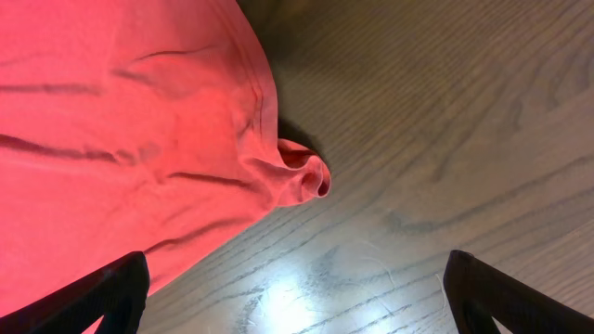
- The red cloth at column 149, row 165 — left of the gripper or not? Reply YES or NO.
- YES.
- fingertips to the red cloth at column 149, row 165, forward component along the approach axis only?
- ~6.1 in.
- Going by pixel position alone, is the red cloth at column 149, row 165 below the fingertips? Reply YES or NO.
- NO.
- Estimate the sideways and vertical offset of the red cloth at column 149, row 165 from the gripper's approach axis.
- Left: 4.8 in and down: 1.3 in.
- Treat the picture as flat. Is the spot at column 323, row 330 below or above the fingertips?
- Below.
